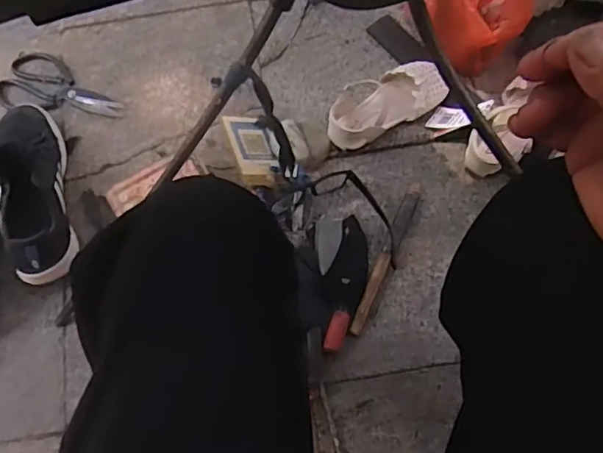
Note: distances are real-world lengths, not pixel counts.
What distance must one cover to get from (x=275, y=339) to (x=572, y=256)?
162 millimetres

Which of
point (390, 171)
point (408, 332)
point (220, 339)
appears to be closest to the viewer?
point (220, 339)

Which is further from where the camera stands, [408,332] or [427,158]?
[427,158]

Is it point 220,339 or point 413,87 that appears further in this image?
point 413,87

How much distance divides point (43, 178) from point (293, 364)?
50.9cm

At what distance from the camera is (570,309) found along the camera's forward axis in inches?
11.72

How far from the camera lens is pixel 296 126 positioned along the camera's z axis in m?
0.77

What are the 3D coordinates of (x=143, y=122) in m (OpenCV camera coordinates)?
(-0.223, -0.147, 0.821)

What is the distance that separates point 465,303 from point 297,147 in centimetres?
43.5

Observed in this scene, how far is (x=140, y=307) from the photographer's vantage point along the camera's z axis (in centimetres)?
30.0

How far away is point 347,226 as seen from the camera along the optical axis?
0.72 metres

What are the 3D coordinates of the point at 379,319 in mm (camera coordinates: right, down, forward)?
(96, 114, 708)

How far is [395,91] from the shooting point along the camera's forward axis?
0.77 meters

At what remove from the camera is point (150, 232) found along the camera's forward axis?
31.4 centimetres

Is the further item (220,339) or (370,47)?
(370,47)

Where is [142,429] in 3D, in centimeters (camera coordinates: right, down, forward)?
(-8.0, 10.2, 29.1)

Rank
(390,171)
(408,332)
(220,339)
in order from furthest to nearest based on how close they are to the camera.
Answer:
(390,171) → (408,332) → (220,339)

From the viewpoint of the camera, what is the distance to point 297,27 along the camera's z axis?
2.828 feet

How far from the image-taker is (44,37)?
0.87m

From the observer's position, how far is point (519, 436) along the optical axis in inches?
12.11

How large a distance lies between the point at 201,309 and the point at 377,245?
0.45m

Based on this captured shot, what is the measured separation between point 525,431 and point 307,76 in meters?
0.63

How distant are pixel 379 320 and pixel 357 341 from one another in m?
0.04
